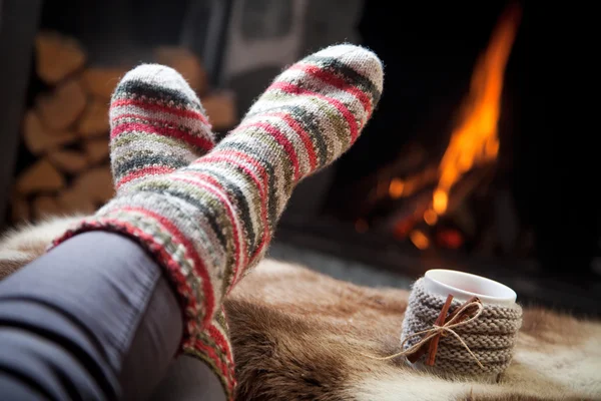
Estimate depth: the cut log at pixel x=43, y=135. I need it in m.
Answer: 1.630 m.
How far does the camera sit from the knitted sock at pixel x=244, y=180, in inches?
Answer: 30.6 in.
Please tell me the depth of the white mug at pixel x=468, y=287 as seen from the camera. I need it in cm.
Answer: 85.6 cm.
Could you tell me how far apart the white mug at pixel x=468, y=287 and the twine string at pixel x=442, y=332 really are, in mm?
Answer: 97 mm.
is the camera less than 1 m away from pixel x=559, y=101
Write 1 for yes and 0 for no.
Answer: 0
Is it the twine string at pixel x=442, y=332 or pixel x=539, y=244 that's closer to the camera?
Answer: The twine string at pixel x=442, y=332.
